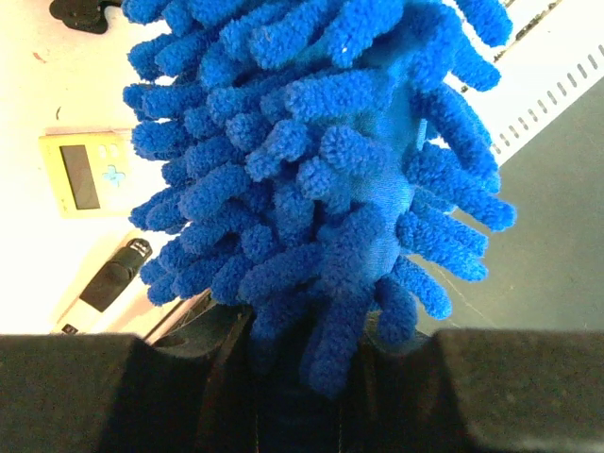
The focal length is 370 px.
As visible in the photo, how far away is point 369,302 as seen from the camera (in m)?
0.089

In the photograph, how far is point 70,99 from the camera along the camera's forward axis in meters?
0.324

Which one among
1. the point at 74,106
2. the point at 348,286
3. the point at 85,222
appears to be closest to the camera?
the point at 348,286

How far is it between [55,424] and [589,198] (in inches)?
19.00

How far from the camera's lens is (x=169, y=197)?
0.100m

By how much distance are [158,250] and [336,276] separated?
0.328m

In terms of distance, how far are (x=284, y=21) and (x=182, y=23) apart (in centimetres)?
3.1

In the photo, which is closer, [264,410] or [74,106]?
[264,410]

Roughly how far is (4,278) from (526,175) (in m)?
0.545

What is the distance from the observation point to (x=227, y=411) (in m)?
0.065

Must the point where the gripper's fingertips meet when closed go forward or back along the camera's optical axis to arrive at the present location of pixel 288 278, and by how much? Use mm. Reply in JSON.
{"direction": "back", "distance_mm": 59}

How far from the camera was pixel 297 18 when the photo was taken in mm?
71

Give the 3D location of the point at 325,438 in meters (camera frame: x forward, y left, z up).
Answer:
(0.095, -0.006, -0.055)

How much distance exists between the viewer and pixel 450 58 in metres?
0.072

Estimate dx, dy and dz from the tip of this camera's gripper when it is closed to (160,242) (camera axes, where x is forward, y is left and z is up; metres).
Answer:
(0.224, 0.141, 0.002)

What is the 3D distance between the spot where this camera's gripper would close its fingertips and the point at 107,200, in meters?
0.268

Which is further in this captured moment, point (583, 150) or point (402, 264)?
point (583, 150)

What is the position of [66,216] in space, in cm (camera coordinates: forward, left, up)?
(34.8, 22.3, 0.9)

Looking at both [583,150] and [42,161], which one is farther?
[583,150]

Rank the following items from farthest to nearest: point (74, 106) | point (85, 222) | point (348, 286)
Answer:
point (85, 222) → point (74, 106) → point (348, 286)

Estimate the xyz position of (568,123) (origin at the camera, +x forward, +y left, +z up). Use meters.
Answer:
(0.357, -0.260, 0.100)

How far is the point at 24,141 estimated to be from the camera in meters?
0.333

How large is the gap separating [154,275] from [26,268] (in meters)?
0.361

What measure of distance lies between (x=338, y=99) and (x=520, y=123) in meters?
0.358

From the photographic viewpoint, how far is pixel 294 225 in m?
0.081

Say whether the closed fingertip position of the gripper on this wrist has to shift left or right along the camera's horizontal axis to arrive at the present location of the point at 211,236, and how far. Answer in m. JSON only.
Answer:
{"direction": "left", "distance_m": 0.020}

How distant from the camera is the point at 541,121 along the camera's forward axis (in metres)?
0.355
